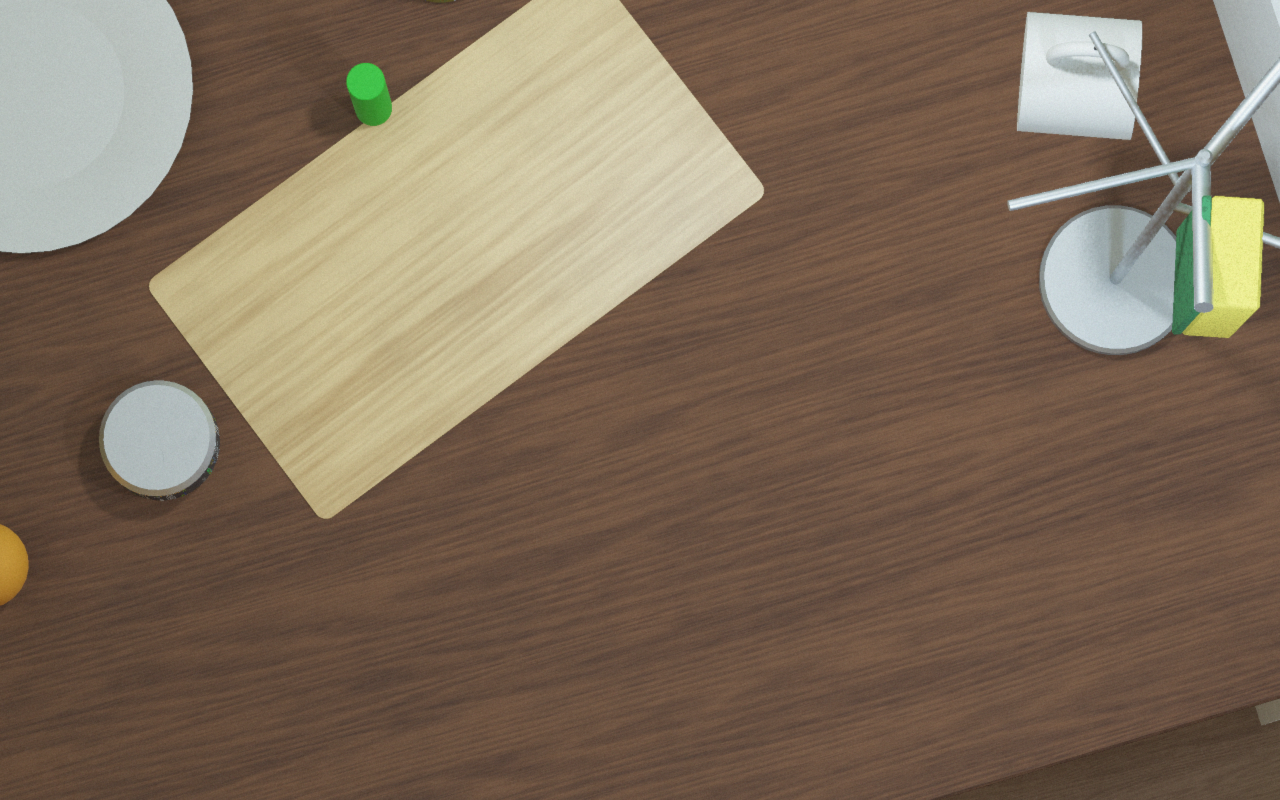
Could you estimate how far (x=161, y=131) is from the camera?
2628 mm

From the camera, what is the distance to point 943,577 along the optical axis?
2.59 meters

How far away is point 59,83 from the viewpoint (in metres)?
2.64

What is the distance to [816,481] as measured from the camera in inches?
102.46

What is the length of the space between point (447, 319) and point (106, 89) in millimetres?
309

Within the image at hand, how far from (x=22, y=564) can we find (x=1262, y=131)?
0.96 metres

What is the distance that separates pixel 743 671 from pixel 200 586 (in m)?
0.40

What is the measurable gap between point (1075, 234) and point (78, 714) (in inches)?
31.96

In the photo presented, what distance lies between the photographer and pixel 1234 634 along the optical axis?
8.485ft

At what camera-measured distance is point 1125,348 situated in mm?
2604

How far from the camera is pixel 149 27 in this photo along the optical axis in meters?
2.64

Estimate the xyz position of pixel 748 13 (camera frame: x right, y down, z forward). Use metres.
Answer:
(0.081, -0.290, 2.656)

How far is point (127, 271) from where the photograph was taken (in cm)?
262.5

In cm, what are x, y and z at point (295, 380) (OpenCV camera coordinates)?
(-25.4, -1.4, 261.1)
